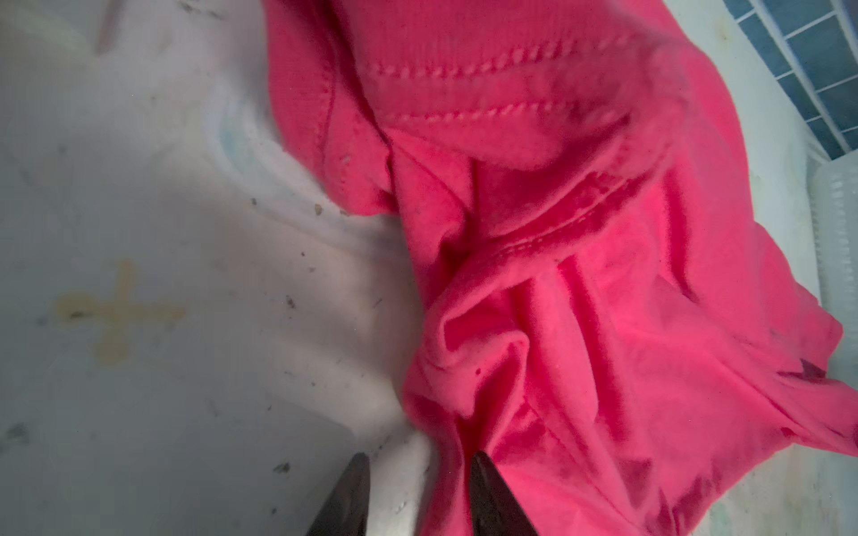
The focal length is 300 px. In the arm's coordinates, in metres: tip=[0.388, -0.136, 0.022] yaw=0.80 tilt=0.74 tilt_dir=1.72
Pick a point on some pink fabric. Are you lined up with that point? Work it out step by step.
Pink fabric: pixel (630, 343)
Spot straight below the gripper: (397, 448)
Offset right in the picture ≈ 0.128 m
Offset up in the picture ≈ 0.031 m
Picture right, in the arm's axes = (cos(yaw), sin(yaw)) = (cos(0.80), sin(0.80)) = (0.697, 0.717)
Picture up, in the arm's axes = (-sin(yaw), cos(yaw)) = (-0.717, 0.697)
Move = offset right * picture right + offset up * picture up = 0.128 * (0.697, 0.717) + 0.031 * (-0.717, 0.697) = (0.067, 0.113) m
Goal = tip + move = (0.388, -0.136) + (0.067, 0.113) = (0.455, -0.023) m
Distance to move = sqrt(0.067^2 + 0.113^2) = 0.131 m
Lined up (within 0.02 m)? 0.131 >= 0.02, so no
